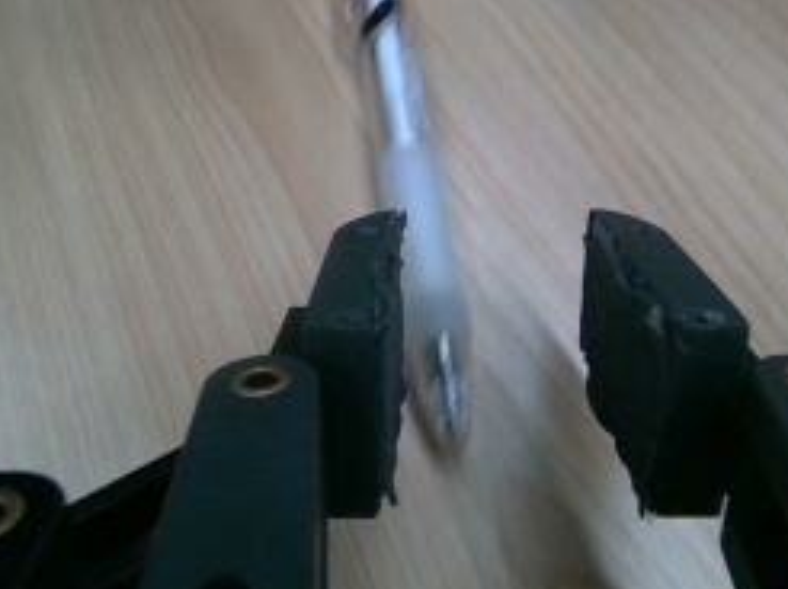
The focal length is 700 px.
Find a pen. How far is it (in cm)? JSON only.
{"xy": [402, 148], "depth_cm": 13.9}
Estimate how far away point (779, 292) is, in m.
0.12
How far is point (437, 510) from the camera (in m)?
0.10
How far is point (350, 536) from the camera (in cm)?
10.2
